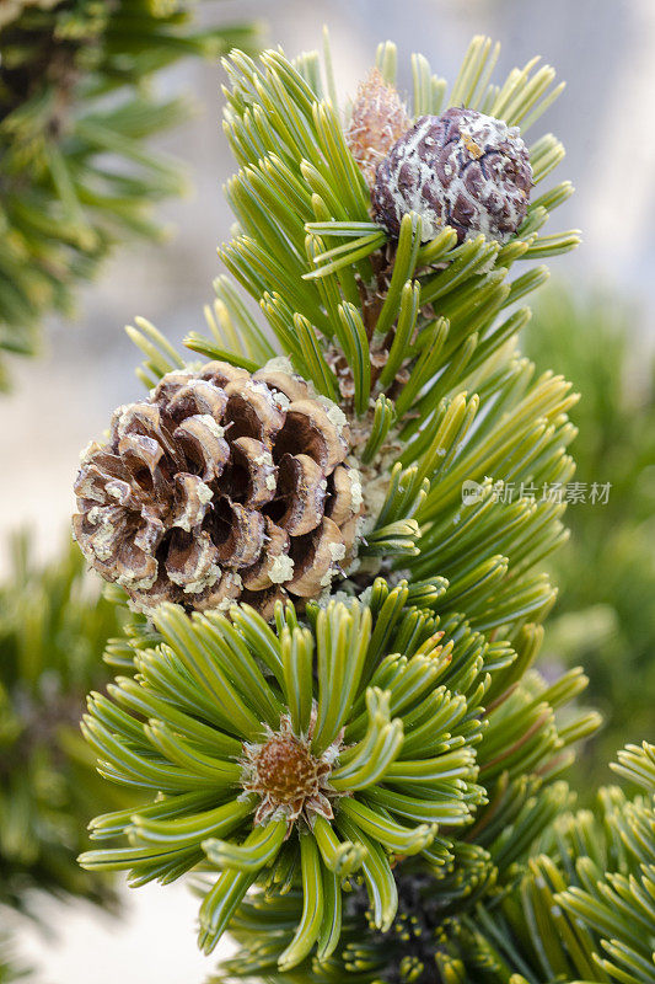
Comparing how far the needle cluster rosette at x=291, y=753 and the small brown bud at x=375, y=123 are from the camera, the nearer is the needle cluster rosette.
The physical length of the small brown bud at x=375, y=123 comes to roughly 2.1 cm.
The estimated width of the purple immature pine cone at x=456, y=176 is 2.2 cm.
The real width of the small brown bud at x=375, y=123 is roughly 1.1 cm.
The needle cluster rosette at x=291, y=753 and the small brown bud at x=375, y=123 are 11.5 cm apart.
